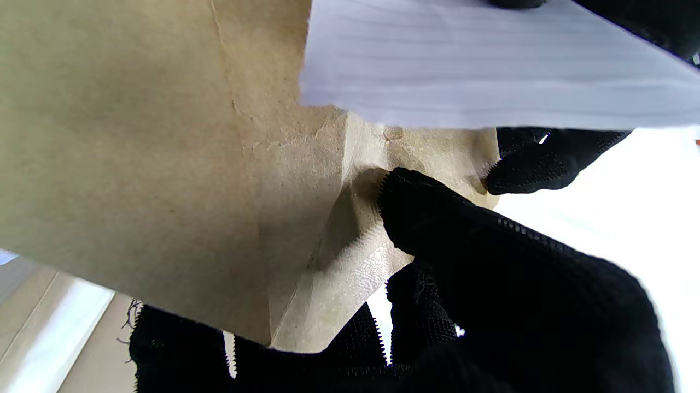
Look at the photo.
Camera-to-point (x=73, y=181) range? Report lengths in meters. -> 0.061m
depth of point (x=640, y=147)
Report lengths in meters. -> 0.757m
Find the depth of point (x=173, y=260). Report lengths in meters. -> 0.068m
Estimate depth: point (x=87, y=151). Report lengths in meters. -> 0.063m
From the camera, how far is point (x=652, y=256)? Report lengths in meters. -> 0.616m
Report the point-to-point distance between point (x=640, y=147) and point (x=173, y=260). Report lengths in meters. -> 1.066m
